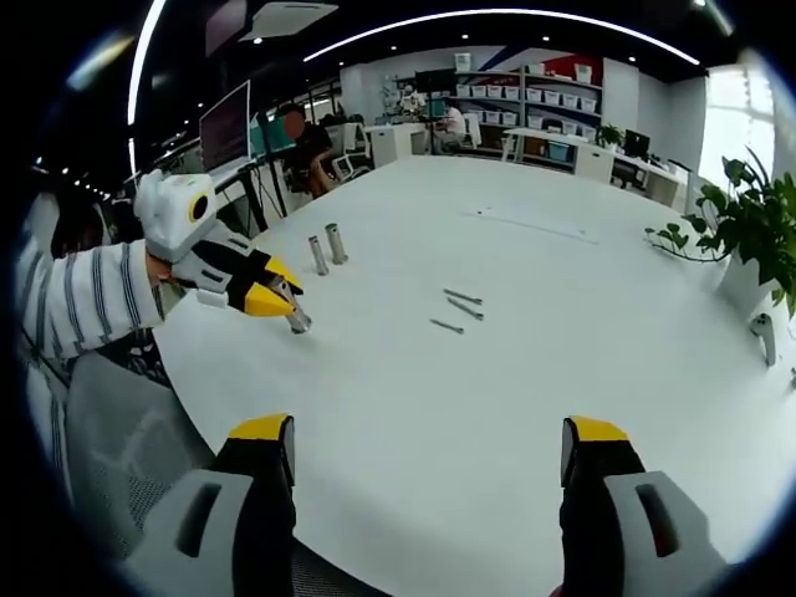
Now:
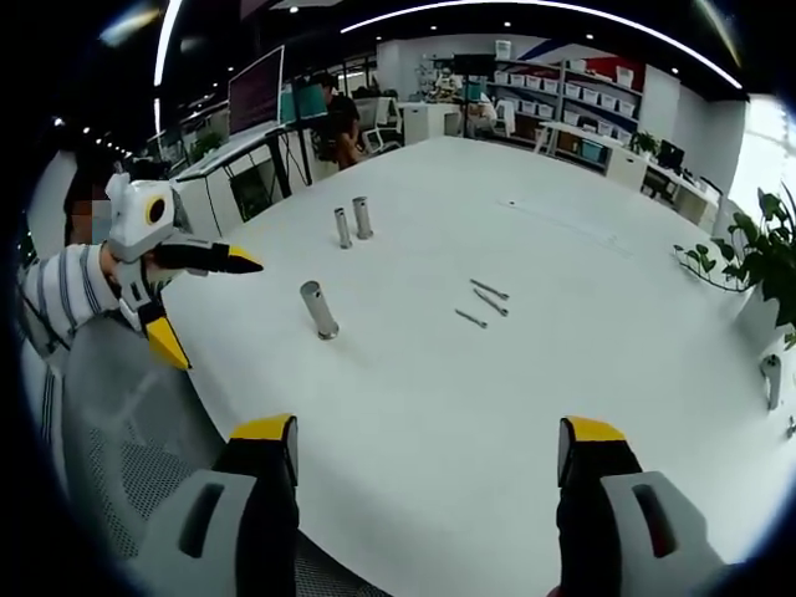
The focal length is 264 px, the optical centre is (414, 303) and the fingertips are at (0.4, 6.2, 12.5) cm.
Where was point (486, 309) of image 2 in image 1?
[462, 315]
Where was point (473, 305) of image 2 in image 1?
[448, 313]
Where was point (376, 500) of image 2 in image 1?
[372, 503]
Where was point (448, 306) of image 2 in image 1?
[424, 317]
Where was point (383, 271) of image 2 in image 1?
[360, 292]
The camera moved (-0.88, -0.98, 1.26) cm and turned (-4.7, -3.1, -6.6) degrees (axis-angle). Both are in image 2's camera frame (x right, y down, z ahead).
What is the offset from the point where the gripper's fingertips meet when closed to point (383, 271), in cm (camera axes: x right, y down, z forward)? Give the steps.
Match in image 1: (360, 292)
Lens distortion: small
With the camera's turn undone = (360, 292) rotated by (4.7, 3.1, 6.6) degrees = (377, 265)
Disparity in x = 377 − 383 = -6 px, too small to triangulate
Estimated depth ≈ 34.2 cm
Right of the camera = (x − centre x) × depth / focal length = (383 − 414) × 34.2 / 264 = -4.0 cm
Down from the camera = (y − centre y) × depth / focal length = (271 − 303) × 34.2 / 264 = -4.1 cm
Offset = (right, down, depth) − fingertips = (-4.0, -4.1, 34.2) − (0.4, 6.2, 12.5) = (-4.4, -10.3, 21.7) cm
If I closed now, would that point be between the fingertips? no
